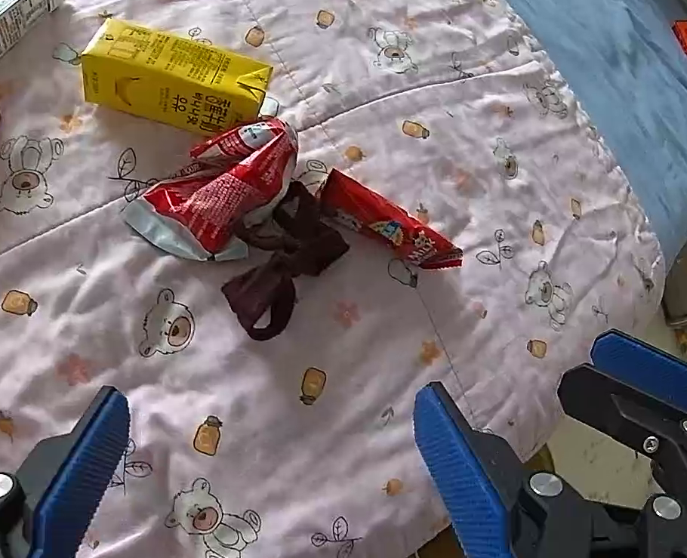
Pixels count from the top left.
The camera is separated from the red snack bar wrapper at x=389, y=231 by 29.6 centimetres.
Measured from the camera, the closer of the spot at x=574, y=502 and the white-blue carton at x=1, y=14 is the spot at x=574, y=502.
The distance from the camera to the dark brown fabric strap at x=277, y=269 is 25.8 centimetres.
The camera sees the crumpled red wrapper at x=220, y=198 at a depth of 25.7 centimetres.
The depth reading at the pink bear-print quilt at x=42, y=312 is 22.9 centimetres.
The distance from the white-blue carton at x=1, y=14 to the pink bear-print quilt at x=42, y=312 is 22.1 centimetres.
